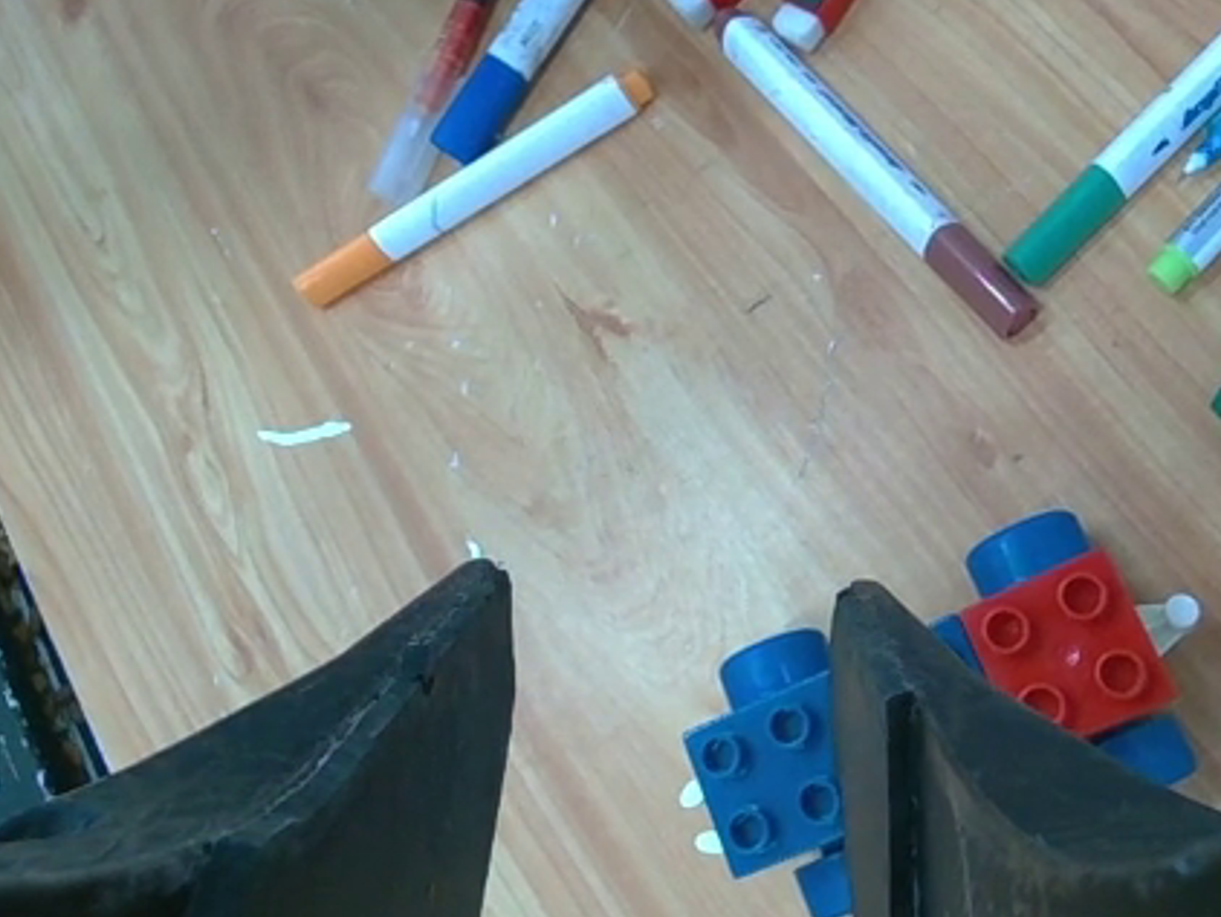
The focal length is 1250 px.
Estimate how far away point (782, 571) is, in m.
0.312
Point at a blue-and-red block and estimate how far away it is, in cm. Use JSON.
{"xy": [1048, 632], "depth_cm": 24.0}
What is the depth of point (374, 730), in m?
0.094
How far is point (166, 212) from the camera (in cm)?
41.2
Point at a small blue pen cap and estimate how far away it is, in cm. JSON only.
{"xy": [487, 99], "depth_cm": 35.9}
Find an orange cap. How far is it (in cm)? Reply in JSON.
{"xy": [357, 258], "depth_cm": 36.8}
